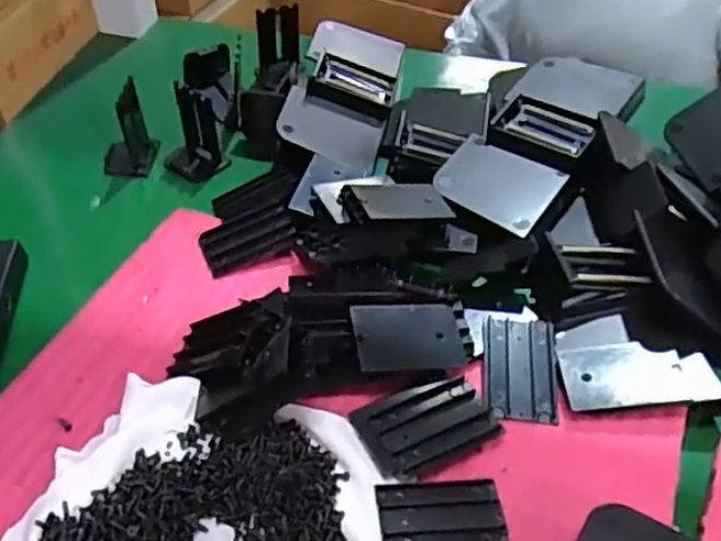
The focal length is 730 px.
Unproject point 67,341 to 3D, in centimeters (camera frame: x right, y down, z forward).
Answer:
(-15.6, 3.8, 37.9)

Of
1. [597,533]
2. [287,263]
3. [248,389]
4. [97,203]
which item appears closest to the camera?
[597,533]

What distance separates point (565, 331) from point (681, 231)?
0.082 meters

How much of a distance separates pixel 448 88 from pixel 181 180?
0.694ft

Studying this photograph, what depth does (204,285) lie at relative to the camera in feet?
1.350

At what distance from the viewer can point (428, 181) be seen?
17.99 inches

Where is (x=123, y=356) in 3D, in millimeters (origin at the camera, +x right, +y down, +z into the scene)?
(-123, 45, 373)

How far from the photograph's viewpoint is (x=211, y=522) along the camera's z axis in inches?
12.31

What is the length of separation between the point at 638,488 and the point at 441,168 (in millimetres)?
214

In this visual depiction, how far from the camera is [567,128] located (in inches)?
18.18

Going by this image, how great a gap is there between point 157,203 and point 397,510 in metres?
0.265

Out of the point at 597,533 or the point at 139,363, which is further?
the point at 139,363

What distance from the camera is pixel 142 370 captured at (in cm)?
36.6

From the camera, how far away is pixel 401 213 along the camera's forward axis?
41.3cm

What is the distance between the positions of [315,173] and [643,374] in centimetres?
21.7

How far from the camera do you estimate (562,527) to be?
1.054ft

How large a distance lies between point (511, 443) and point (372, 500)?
0.073 m

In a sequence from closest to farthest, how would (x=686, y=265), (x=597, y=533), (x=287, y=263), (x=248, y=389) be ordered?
(x=597, y=533), (x=248, y=389), (x=686, y=265), (x=287, y=263)

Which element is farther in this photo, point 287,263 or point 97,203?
point 97,203

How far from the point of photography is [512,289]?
1.387 feet

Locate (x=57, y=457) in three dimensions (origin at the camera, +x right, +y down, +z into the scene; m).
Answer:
(-0.139, 0.086, 0.327)

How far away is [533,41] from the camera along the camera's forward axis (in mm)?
864
